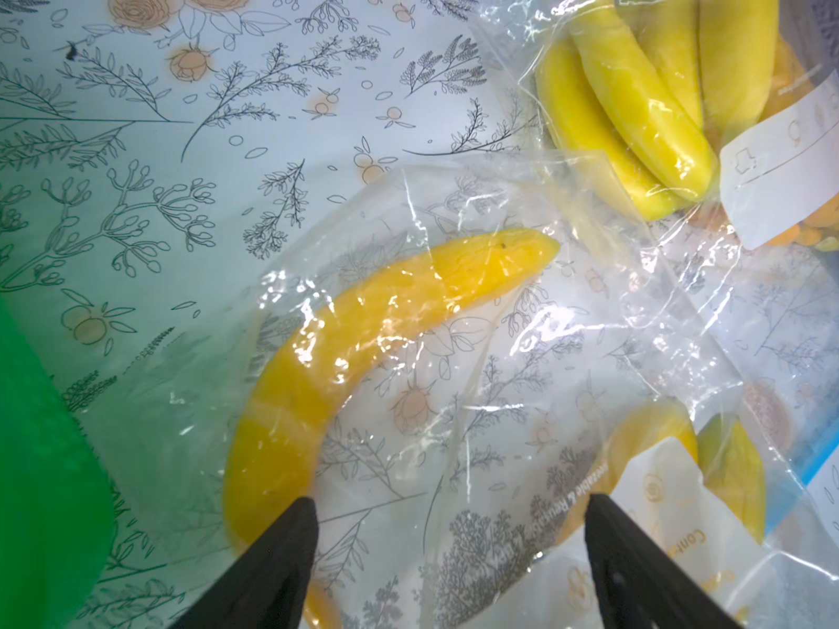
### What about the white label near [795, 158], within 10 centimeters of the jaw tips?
No

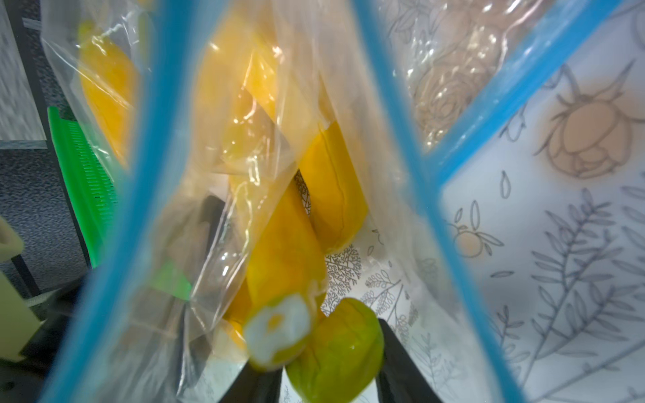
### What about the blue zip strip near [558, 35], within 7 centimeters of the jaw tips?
No

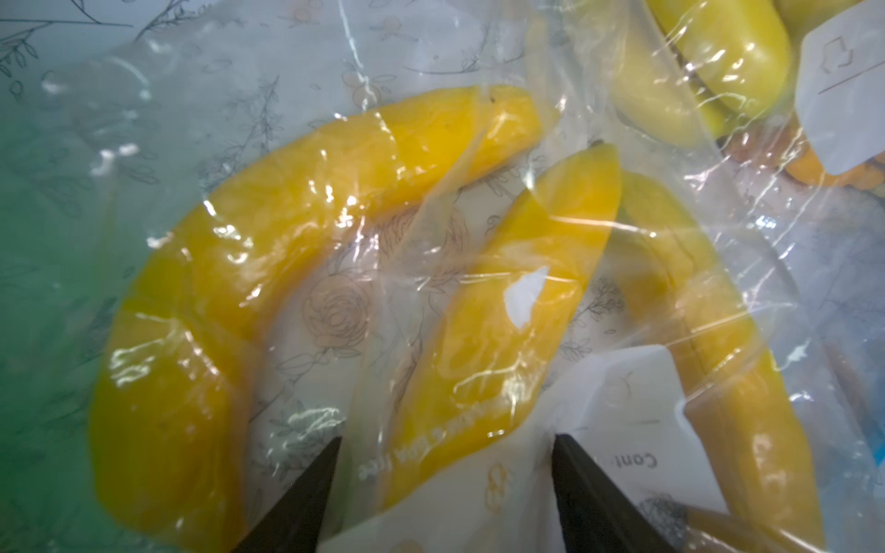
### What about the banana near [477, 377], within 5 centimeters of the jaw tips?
Yes

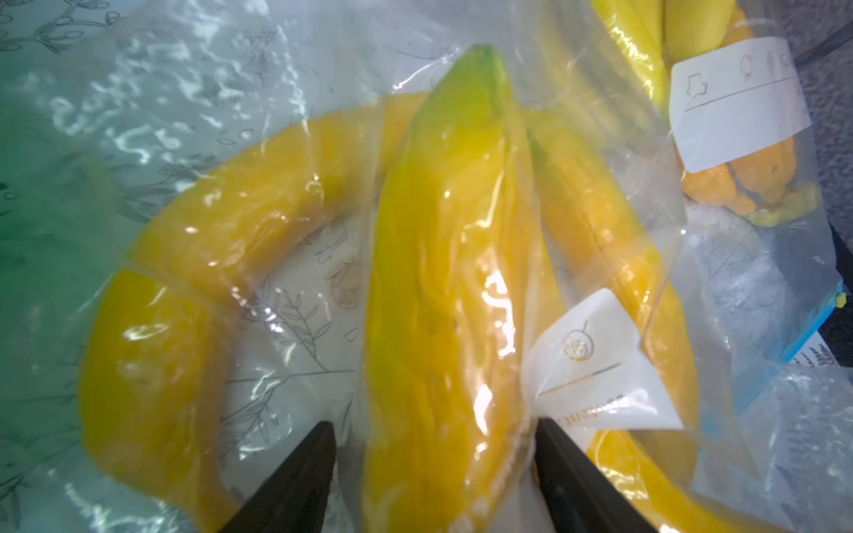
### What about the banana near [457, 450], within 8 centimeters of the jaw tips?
Yes

